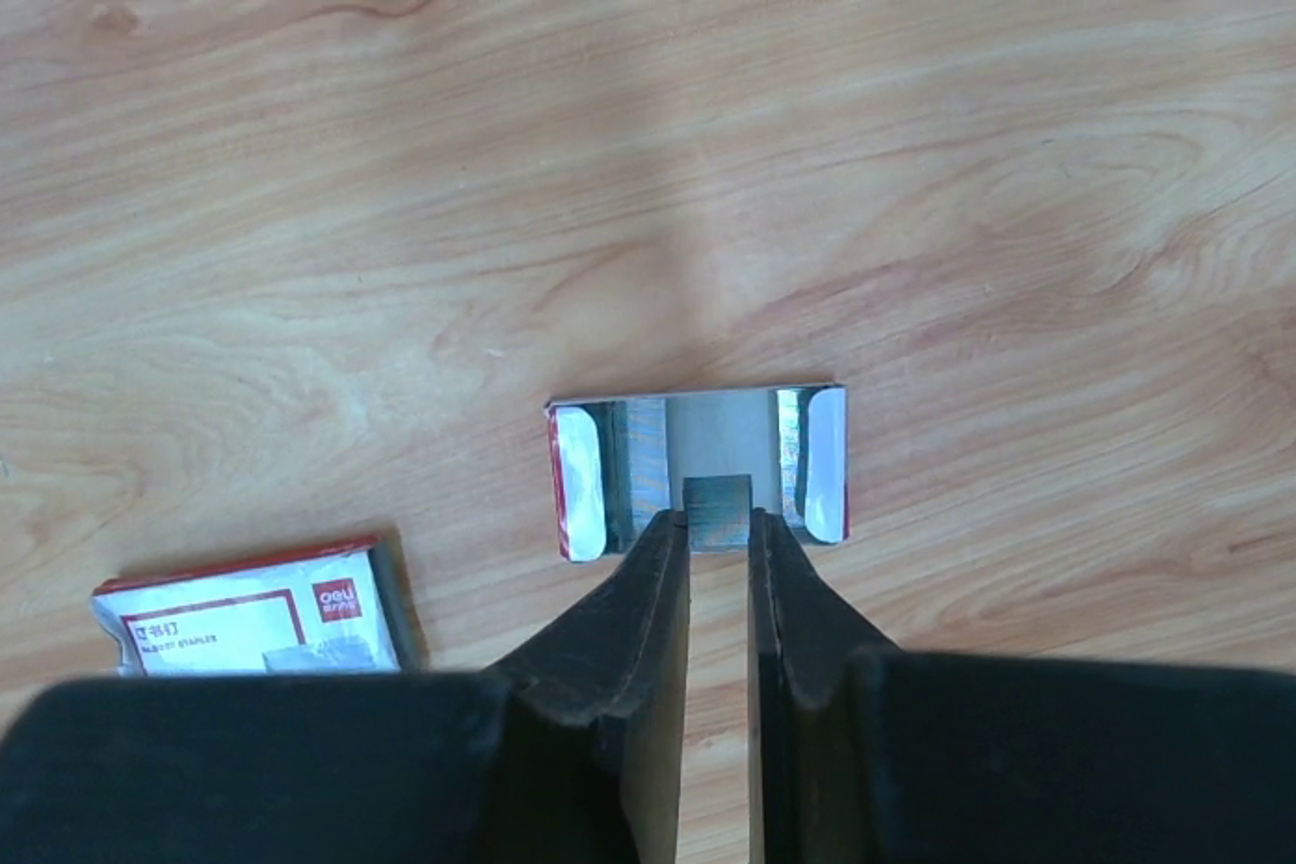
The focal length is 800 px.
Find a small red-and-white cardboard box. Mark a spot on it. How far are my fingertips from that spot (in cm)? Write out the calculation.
Where the fingertips would meet: at (683, 538), depth ≈ 14.9 cm
Small red-and-white cardboard box: at (292, 612), depth ≈ 18.9 cm
Forward = object depth - fingertip depth = 18.9 - 14.9 = 4.0 cm
Right of the fingertips ≈ -9.5 cm
Down from the fingertips ≈ 2.3 cm
Straight-line distance = √(forward² + right² + down²) = √(4.0² + (-9.5)² + 2.3²) = 10.6 cm
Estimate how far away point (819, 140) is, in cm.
18.1
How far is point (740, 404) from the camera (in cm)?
18.9
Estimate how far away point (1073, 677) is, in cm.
3.4
